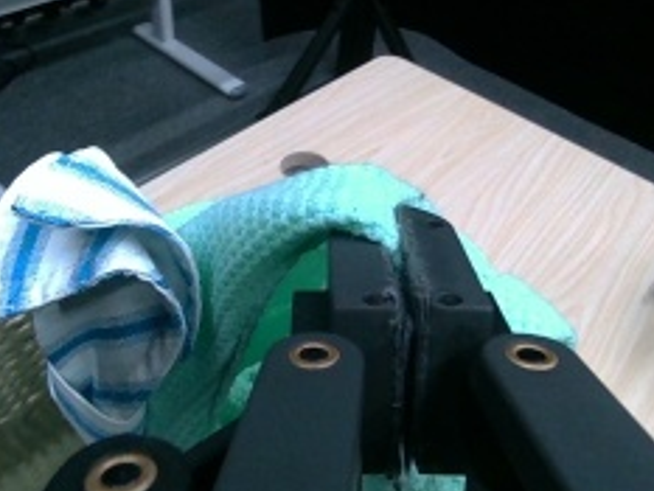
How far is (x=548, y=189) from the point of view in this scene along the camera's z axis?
2.016 feet

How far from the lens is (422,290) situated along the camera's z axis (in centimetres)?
8.2

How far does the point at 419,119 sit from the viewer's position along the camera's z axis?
0.676m

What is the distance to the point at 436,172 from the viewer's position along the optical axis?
0.615m

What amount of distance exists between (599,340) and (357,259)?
457 mm

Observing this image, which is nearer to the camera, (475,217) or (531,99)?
(475,217)

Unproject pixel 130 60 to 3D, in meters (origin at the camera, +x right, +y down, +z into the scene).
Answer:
(-0.626, -0.592, 1.924)

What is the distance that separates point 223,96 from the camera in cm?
183.0

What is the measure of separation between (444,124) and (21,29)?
6.030ft

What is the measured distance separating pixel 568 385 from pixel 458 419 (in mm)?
19

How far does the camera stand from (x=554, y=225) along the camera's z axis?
1.892 ft

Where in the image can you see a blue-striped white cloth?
(79,284)

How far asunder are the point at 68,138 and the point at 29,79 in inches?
13.10

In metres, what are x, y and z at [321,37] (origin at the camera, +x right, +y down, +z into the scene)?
(-0.015, -0.595, 1.720)

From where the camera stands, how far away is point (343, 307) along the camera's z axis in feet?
0.260

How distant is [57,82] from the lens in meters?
1.812

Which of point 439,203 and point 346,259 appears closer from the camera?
point 346,259

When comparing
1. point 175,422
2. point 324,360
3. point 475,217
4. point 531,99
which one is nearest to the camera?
point 324,360
